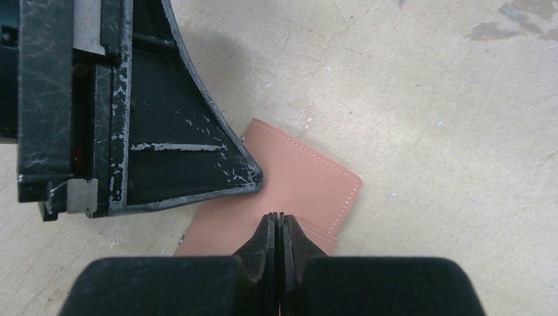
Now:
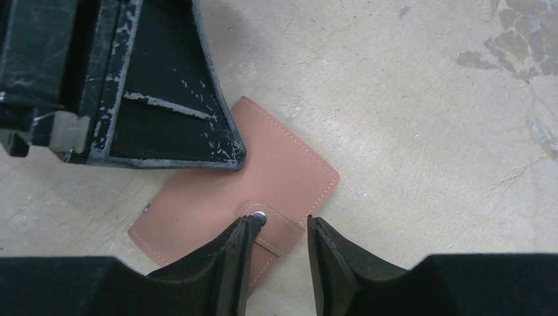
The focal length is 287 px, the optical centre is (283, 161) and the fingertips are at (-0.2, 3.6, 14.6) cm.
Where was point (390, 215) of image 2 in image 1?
[425, 211]
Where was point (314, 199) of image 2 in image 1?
[338, 207]
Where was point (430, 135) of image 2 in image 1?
[454, 120]
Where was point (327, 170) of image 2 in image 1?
[347, 176]
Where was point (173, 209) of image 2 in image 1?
[205, 237]
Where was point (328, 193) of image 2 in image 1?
[352, 198]
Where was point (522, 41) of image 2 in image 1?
out of view
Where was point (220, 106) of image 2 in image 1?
[228, 135]
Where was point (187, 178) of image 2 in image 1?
[212, 207]
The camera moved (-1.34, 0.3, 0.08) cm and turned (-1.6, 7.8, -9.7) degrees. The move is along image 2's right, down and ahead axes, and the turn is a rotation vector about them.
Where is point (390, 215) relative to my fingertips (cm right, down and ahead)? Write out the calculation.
Same point in image 1: (425, 211)
Lens distortion: small
Corrected for the turn = (425, 211) rotated by (1.6, -7.8, 9.7) degrees = (370, 219)
Disparity in x = 370 - 390 = -20 px
Pixels from centre = 370 - 283 = 87 px
Depth = (focal length * move right - pixels from centre * move ahead) / disparity = (287 * (-1.34) - 87 * 0.08) / (-20) = (-384.58 - 6.96) / (-20) = -391.54 / (-20) = 19.6 cm
Right of the camera = (x - centre x) * depth / focal length = (390 - 283) * 19.6 / 287 = 7.3 cm
Down from the camera = (y - centre y) * depth / focal length = (215 - 161) * 19.6 / 287 = 3.7 cm
Offset = (right, down, depth) - fingertips = (7.3, 3.7, 19.6) - (-0.2, 3.6, 14.6) = (7.5, 0.1, 5.0) cm
Between the fingers? no
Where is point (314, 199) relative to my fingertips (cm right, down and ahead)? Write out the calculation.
Same point in image 1: (338, 207)
Lens distortion: small
Corrected for the turn = (338, 207) rotated by (1.6, -7.8, 9.7) degrees = (291, 203)
Disparity in x = 291 - 314 = -23 px
Pixels from centre = 291 - 283 = 8 px
Depth = (focal length * move right - pixels from centre * move ahead) / disparity = (287 * (-1.34) - 8 * 0.08) / (-23) = (-384.58 - 0.64) / (-23) = -385.22 / (-23) = 16.7 cm
Right of the camera = (x - centre x) * depth / focal length = (314 - 283) * 16.7 / 287 = 1.8 cm
Down from the camera = (y - centre y) * depth / focal length = (199 - 161) * 16.7 / 287 = 2.2 cm
Offset = (right, down, depth) - fingertips = (1.8, 2.2, 16.7) - (-0.2, 3.6, 14.6) = (2.0, -1.4, 2.1) cm
Between the fingers? no
